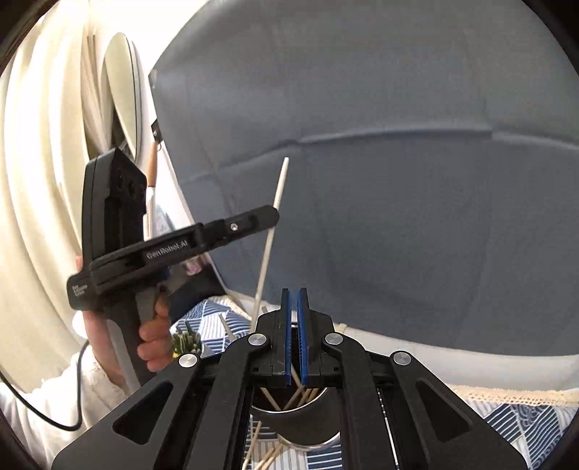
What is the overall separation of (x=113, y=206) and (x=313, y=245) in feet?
0.811

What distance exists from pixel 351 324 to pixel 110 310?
0.346 metres

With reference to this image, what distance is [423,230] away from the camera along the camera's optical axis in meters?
0.198

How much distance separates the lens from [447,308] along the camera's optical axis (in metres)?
0.218

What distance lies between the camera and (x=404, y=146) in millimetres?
170

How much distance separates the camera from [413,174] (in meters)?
0.178

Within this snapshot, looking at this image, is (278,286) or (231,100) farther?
(278,286)

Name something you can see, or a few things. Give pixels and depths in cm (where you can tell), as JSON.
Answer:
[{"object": "dark metal holder", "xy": [300, 423], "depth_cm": 13.9}, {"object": "blue patterned cloth", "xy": [525, 423]}]

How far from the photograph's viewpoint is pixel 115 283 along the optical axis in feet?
0.306

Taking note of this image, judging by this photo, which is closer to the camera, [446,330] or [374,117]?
[374,117]

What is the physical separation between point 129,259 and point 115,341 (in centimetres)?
6.3

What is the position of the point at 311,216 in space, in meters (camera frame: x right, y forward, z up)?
(0.029, 0.282, 0.031)

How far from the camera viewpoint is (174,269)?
0.614m

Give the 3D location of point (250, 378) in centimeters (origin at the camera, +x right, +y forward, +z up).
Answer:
(-1.3, 6.4, -4.7)

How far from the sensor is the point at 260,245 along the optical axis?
0.387 meters

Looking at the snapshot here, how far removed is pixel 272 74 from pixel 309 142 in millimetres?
97

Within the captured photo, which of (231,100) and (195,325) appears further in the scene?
(195,325)

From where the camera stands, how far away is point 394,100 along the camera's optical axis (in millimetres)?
152
